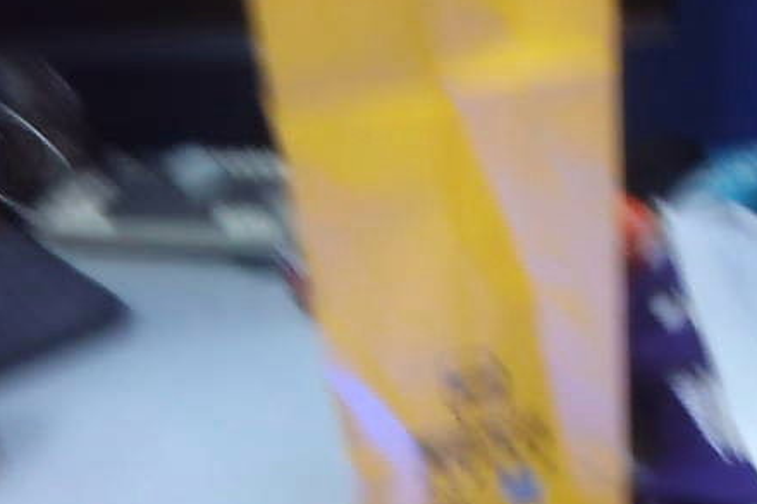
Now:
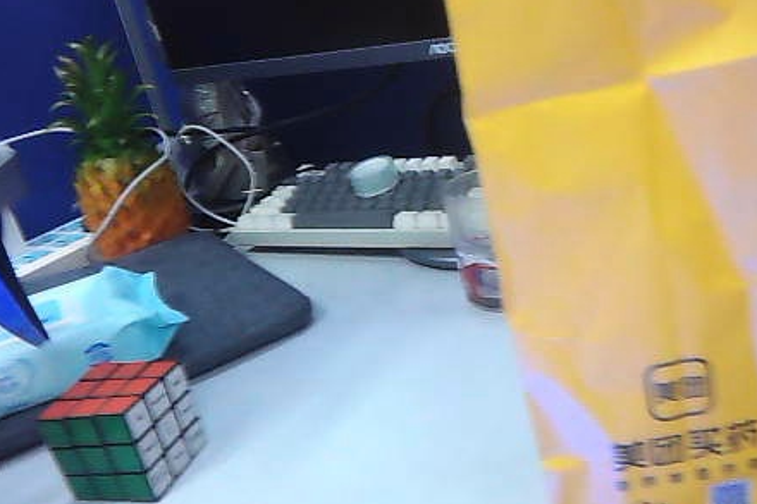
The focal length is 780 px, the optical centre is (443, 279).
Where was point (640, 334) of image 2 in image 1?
[440, 335]
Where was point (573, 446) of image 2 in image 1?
[376, 445]
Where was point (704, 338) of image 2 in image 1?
[497, 338]
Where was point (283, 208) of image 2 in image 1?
[96, 203]
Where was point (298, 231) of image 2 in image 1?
[112, 226]
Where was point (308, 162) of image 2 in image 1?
[124, 155]
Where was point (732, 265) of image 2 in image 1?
[523, 271]
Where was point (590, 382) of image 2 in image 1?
[393, 382]
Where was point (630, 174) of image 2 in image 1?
[431, 181]
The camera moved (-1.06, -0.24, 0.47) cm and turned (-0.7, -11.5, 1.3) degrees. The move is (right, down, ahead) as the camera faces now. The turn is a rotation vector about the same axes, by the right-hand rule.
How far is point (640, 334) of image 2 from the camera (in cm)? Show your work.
Match in image 1: (440, 335)
Lens distortion: small
Corrected for the turn = (440, 335) rotated by (0.7, 11.5, -1.3) degrees = (600, 325)
Disparity in x = 600 − 640 = -40 px
Pixels from centre = 600 − 443 = 157 px
Depth = (focal length × move right − pixels from centre × move ahead) ÷ disparity = (780 × (-1.06) − 157 × 0.47) ÷ (-40) = (-826.8 − 73.79) ÷ (-40) = -900.59 ÷ (-40) = 22.5 cm
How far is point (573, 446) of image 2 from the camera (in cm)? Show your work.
Match in image 1: (376, 445)
Lens distortion: small
Corrected for the turn = (376, 445) rotated by (0.7, 11.5, -1.3) degrees = (537, 435)
Disparity in x = 537 − 573 = -36 px
Pixels from centre = 537 − 443 = 94 px
Depth = (focal length × move right − pixels from centre × move ahead) ÷ disparity = (780 × (-1.06) − 94 × 0.47) ÷ (-36) = (-826.8 − 44.18) ÷ (-36) = -870.98 ÷ (-36) = 24.2 cm
